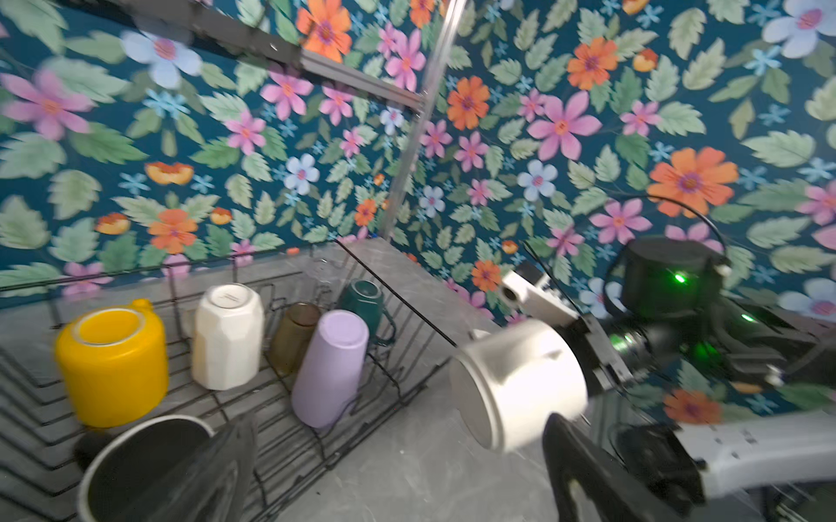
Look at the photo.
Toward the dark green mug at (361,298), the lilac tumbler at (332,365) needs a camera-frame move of 1.9 centimeters right, 6.1 centimeters up and 10.2 centimeters forward.
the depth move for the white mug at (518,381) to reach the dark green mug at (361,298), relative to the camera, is farther
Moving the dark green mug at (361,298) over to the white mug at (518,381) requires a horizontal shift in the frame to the right.
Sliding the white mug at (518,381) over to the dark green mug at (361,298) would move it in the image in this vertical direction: up.
